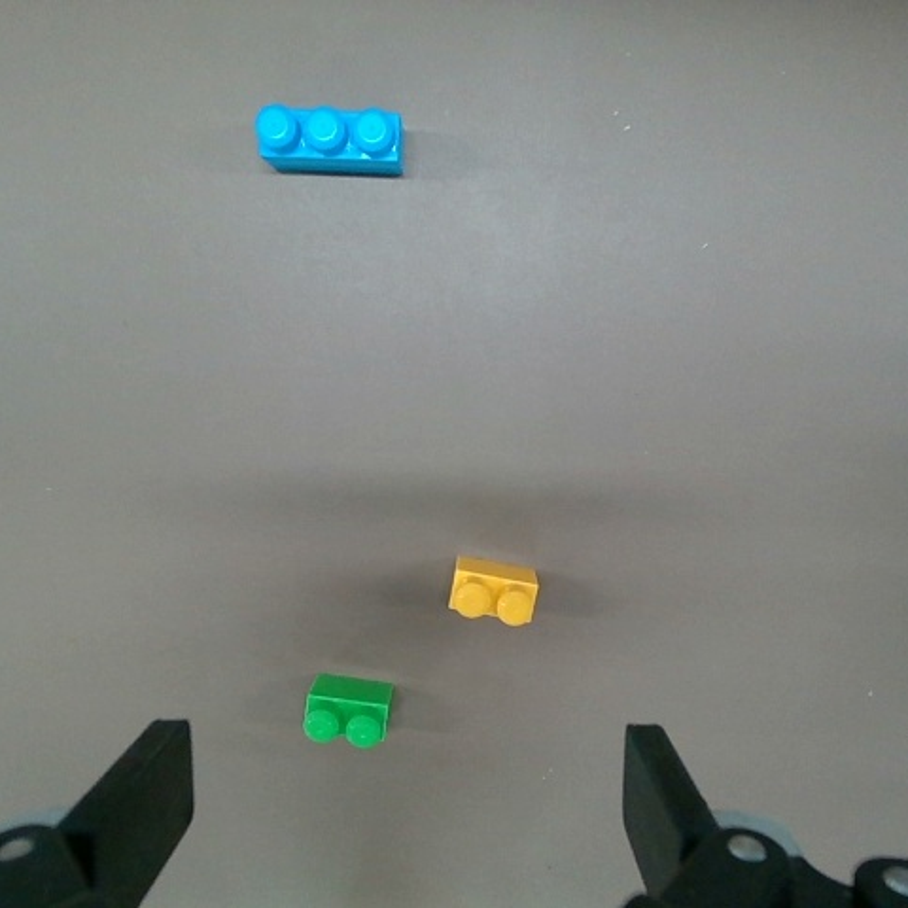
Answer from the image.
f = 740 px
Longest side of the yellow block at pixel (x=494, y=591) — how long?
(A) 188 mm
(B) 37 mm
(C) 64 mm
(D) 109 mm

(C) 64 mm

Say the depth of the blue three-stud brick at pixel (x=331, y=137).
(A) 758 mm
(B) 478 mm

(B) 478 mm

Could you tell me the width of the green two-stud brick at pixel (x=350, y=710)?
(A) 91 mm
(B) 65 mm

(B) 65 mm

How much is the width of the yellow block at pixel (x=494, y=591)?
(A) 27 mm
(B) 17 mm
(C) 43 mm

(C) 43 mm

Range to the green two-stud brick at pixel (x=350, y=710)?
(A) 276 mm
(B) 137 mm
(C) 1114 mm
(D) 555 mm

(D) 555 mm

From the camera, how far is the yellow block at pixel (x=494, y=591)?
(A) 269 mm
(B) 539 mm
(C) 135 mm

(B) 539 mm

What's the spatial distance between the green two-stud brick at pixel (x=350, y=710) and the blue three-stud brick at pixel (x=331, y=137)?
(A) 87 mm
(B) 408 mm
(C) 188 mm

(B) 408 mm

